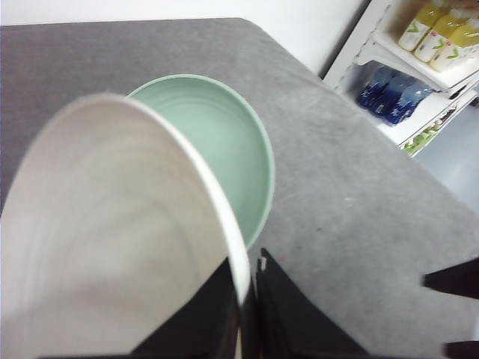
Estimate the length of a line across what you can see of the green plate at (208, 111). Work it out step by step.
Actual size ≈ 15.8 cm
Edge pixels: (169, 75), (270, 204)
Size in pixels = √((270 − 169)² + (204 − 75)²) = 164 px
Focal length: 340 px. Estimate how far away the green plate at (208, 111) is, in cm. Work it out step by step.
Distance = focal length × actual size ÷ size in pixels = 340 × 15.8 ÷ 164 = 32.8 cm
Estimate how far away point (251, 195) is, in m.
0.320
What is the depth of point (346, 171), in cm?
62.6
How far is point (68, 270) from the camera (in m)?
0.187
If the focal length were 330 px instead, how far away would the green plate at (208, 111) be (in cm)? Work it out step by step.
Distance = focal length × actual size ÷ size in pixels = 330 × 15.8 ÷ 164 = 31.8 cm
